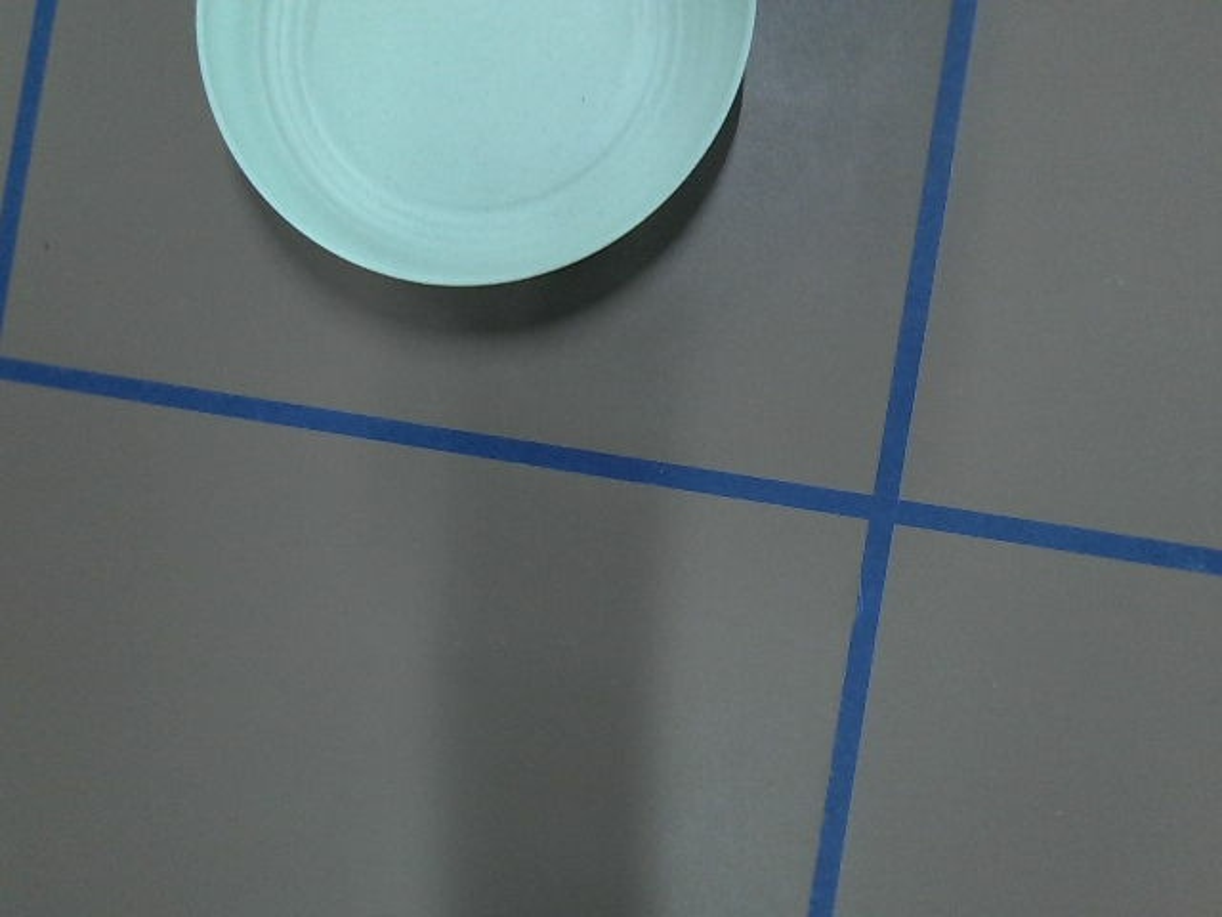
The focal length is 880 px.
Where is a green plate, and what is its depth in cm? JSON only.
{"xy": [447, 142], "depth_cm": 38.1}
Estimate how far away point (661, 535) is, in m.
0.38
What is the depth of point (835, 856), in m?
0.37
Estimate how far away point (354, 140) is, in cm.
38.3
